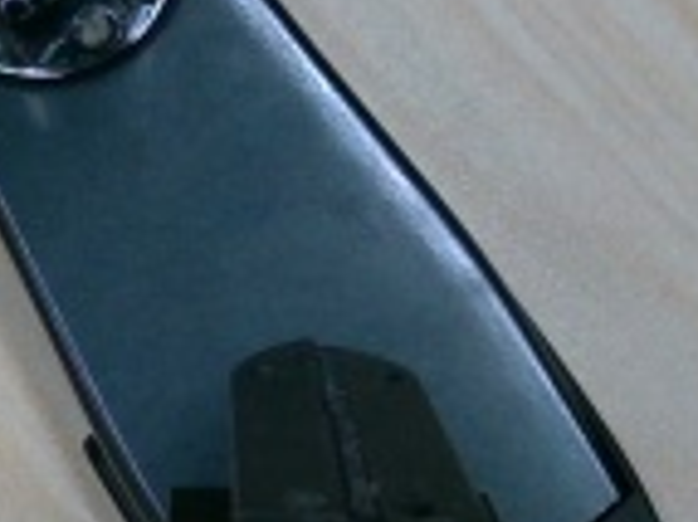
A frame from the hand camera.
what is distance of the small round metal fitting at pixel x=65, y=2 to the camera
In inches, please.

5.2 inches

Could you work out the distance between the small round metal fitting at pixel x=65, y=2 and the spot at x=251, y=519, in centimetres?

8.1 centimetres

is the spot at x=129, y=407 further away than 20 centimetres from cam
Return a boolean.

false

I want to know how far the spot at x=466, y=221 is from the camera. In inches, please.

5.4 inches

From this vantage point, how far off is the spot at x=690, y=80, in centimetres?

14.7 centimetres

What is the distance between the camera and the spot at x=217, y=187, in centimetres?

11.8 centimetres

